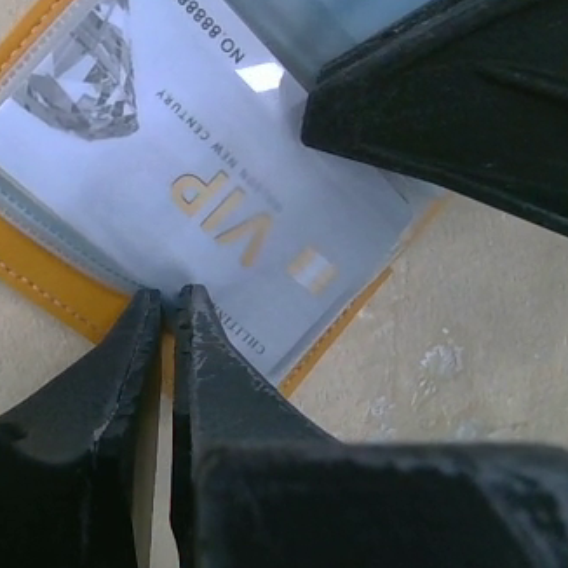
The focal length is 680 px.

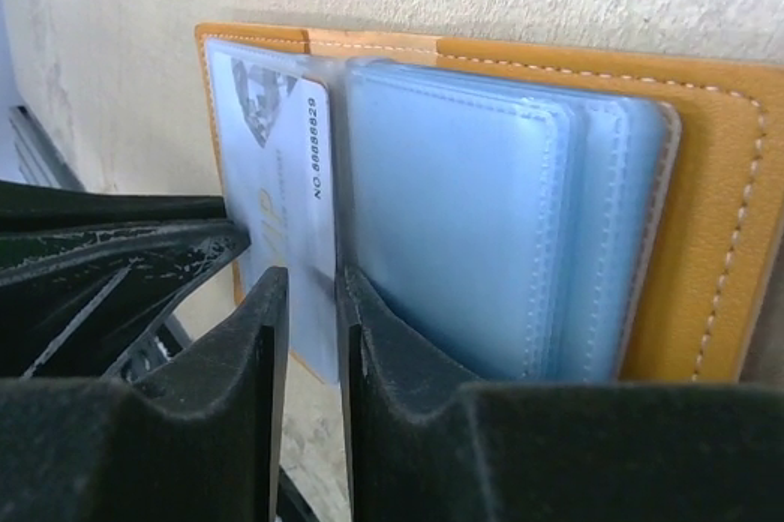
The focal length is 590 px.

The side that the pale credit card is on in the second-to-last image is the left.
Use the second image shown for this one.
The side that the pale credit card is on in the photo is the left.
